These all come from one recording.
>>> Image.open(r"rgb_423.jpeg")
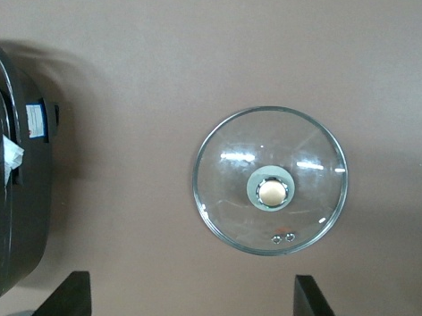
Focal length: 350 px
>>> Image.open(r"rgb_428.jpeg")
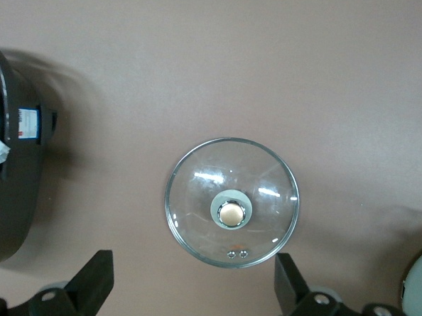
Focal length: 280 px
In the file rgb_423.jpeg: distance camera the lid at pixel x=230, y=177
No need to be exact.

0.55m

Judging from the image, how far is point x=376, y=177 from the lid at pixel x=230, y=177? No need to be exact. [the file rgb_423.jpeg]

0.23m

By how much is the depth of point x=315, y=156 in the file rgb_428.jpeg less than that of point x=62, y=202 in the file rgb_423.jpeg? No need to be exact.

0.10m

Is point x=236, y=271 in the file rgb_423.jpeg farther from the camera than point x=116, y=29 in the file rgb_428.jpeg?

yep

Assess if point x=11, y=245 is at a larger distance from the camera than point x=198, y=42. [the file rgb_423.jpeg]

nope

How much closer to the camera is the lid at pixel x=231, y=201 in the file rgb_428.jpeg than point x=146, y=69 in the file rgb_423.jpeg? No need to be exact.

0.09m

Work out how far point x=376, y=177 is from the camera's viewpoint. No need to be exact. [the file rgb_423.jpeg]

0.53m

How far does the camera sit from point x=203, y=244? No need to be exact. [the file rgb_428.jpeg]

0.51m

